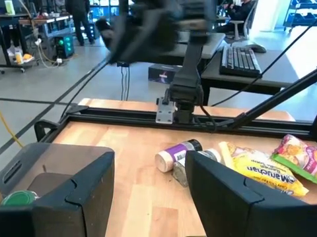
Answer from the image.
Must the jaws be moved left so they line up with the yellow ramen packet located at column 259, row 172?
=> Nope
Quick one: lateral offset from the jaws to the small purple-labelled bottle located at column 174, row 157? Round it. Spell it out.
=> Nine centimetres right
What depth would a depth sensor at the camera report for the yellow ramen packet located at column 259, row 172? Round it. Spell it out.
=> Forty-one centimetres
